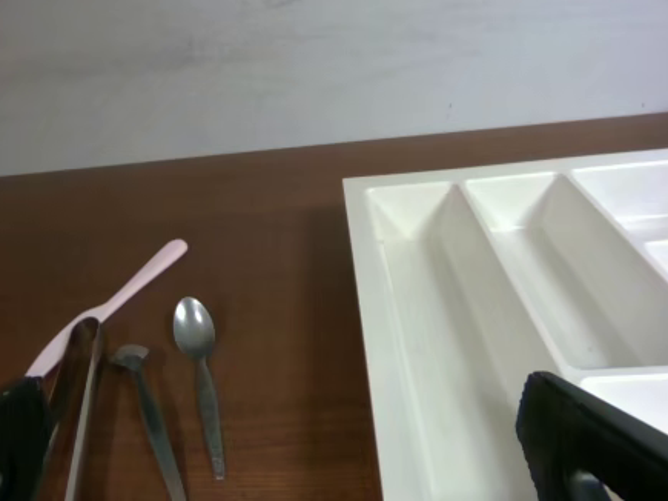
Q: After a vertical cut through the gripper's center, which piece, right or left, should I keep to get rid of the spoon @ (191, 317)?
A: right
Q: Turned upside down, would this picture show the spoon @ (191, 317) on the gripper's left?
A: no
